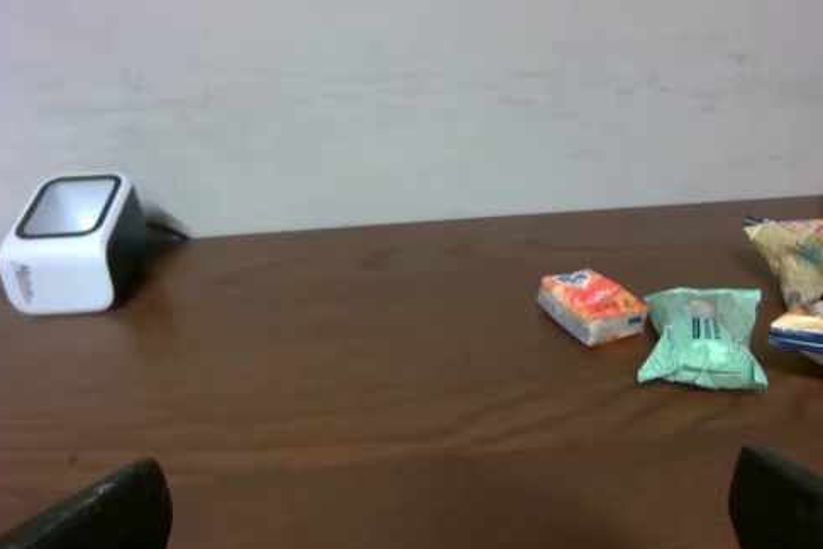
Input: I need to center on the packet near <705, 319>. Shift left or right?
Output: Right
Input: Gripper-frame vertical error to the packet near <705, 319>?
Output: 9.7 centimetres down
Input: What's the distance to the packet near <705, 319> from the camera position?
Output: About 38.1 centimetres
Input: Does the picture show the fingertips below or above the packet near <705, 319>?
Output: Below
